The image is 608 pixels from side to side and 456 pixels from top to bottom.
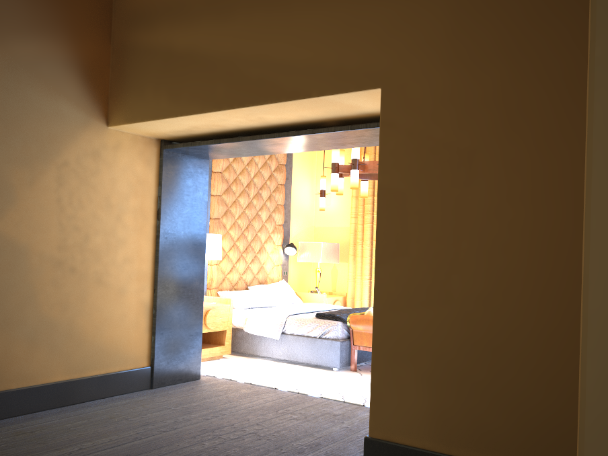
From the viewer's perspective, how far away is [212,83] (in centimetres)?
425

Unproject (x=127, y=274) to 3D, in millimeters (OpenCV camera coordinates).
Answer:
(-1486, 395, 5044)

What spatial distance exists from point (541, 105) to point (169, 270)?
3542mm

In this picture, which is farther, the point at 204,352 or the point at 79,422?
the point at 204,352

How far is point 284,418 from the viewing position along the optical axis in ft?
14.5

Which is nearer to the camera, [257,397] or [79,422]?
[79,422]

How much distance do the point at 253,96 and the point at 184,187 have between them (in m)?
1.76

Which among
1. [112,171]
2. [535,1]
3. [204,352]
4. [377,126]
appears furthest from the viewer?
[204,352]

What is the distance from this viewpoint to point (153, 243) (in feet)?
17.3

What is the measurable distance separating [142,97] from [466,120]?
2.63 m

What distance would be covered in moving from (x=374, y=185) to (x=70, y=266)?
509cm

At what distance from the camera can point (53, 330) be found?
14.7ft

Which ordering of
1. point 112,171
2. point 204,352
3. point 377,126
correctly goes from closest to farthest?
1. point 377,126
2. point 112,171
3. point 204,352

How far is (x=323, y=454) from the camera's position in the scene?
143 inches

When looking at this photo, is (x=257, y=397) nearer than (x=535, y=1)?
No

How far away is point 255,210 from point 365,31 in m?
4.82

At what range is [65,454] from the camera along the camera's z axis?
348cm

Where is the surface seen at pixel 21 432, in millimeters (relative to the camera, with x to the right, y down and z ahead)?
(-1841, 1330, 3885)

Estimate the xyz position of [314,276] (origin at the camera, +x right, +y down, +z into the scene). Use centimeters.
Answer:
(17, 77, 942)

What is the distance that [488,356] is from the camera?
301 cm

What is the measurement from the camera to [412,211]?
330 cm

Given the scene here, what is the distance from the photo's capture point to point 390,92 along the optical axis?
3.43m

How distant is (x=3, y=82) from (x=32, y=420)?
2353mm
